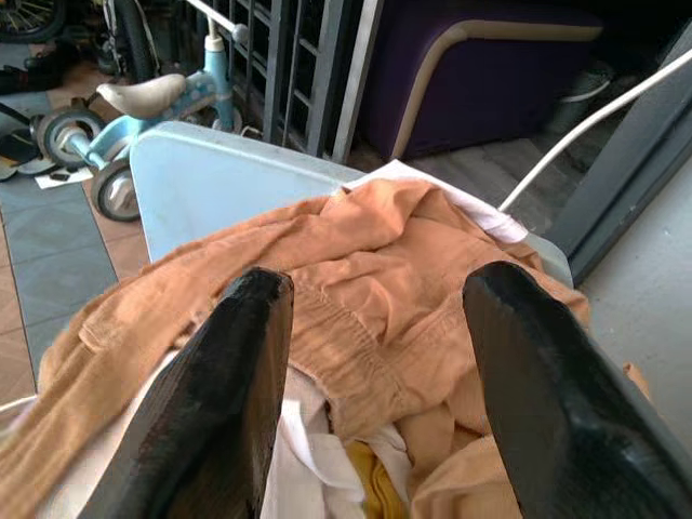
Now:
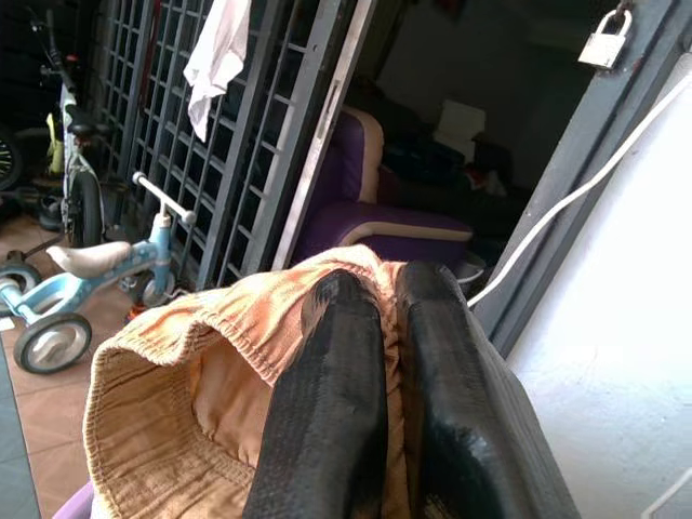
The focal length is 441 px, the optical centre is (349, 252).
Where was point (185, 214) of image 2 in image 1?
[235, 29]
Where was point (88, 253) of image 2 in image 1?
[140, 90]
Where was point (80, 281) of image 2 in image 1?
[140, 123]
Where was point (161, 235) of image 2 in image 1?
[215, 62]
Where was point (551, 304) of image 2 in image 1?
out of view
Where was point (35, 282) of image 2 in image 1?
[99, 128]
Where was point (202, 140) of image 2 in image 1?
out of view
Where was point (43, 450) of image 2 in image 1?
hidden
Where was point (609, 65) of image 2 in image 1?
out of view
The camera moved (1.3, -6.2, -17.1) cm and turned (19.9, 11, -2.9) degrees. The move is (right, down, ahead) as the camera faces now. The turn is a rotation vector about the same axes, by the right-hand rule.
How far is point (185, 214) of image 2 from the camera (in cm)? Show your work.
Same point in image 1: (235, 29)
Lens distortion: small
With the camera's turn undone = (235, 29) rotated by (-19.9, -11, 2.9) degrees = (164, 184)
Disparity in y = 184 - 214 = -30 px
Pixels from centre = 184 - 252 = -68 px
Depth = (focal length * move down - pixels from centre * move ahead) / disparity = (441 * (-6.2) - (-68) * (-17.1)) / (-30) = (-2734.2 - 1162.8) / (-30) = -3897 / (-30) = 129.9 cm
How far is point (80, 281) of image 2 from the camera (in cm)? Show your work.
Same point in image 1: (140, 123)
Lens distortion: small
With the camera's turn undone = (140, 123) rotated by (-19.9, -11, 2.9) degrees = (41, 261)
Disparity in x = 41 - 80 = -39 px
Pixels from centre = 41 - 349 = -308 px
Depth = (focal length * move right - pixels from centre * move ahead) / disparity = (441 * 1.3 - (-308) * (-17.1)) / (-39) = (573.3 - 5266.8) / (-39) = -4693.5 / (-39) = 120.3 cm
